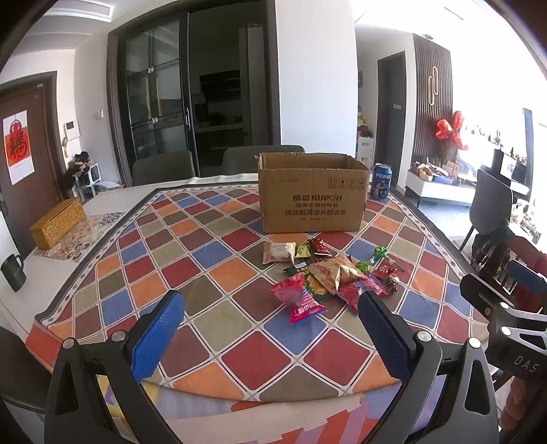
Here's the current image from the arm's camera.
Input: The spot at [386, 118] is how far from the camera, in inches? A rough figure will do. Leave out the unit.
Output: 110
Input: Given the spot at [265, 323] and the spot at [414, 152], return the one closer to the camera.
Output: spot at [265, 323]
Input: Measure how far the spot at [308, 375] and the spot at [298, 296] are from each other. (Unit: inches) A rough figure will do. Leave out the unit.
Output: 4
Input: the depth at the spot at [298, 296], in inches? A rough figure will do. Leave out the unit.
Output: 11
